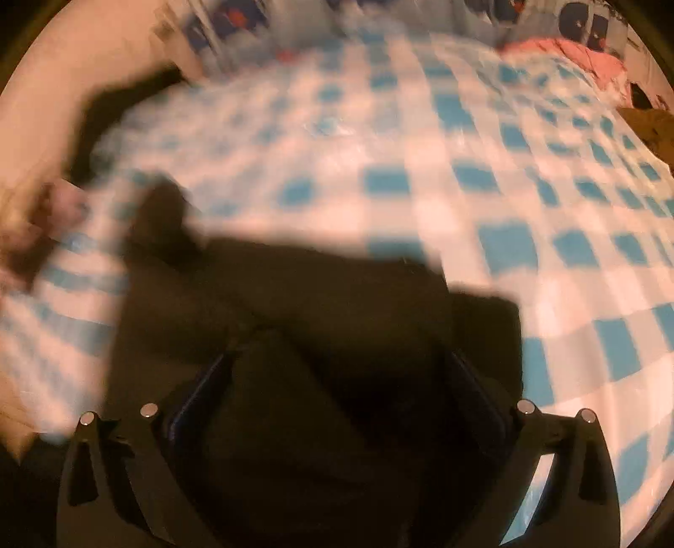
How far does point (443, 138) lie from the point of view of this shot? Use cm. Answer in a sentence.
Point (443, 138) lies at roughly 35.3 cm from the camera.
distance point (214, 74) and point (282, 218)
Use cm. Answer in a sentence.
In the real scene, point (214, 74) and point (282, 218) are separated by 85.1 cm, point to point.
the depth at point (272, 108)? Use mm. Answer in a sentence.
Looking through the camera, point (272, 108) is about 518 mm away.
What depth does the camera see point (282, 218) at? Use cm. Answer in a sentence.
The range from the camera to point (282, 218) is 34.3 cm.
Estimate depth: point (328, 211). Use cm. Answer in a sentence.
In camera coordinates, point (328, 211) has a depth of 33.4 cm.
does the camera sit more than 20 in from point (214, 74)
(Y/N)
Y
